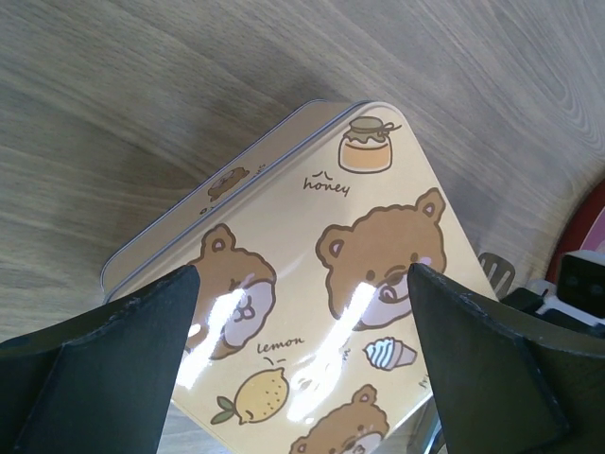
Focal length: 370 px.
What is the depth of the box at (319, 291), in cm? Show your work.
Real span ≈ 17.5 cm
Edges: (176, 404), (443, 194)
Apparent span = √((443 − 176)² + (404 − 194)²) = 340 px
Distance from the camera = focal length × real span ÷ apparent span = 370 × 17.5 ÷ 340 = 19.0 cm
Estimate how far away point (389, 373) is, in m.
0.224
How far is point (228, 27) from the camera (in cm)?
19.2
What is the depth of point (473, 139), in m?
0.319
